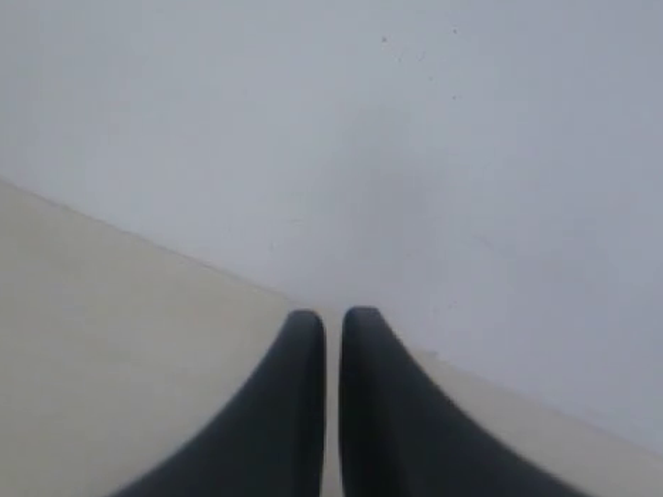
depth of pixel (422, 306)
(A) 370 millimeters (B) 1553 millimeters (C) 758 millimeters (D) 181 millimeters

C

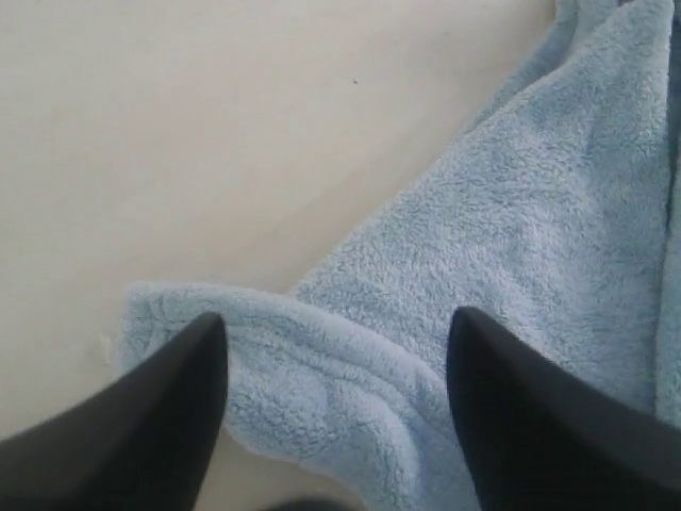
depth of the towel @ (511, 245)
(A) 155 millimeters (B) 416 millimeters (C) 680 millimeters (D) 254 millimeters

D

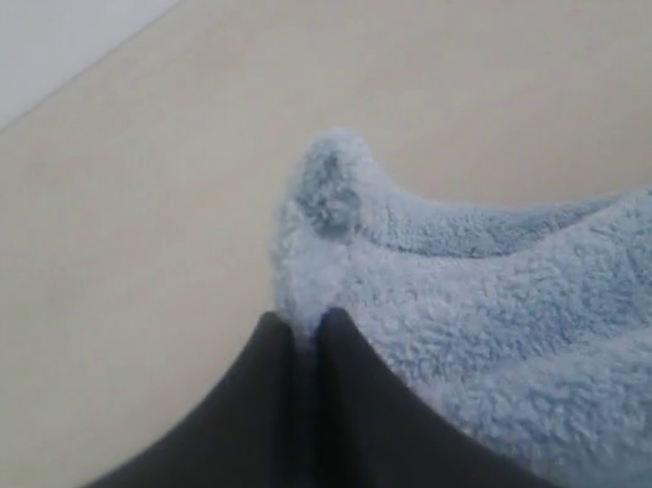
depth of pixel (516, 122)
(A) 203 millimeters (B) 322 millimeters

B

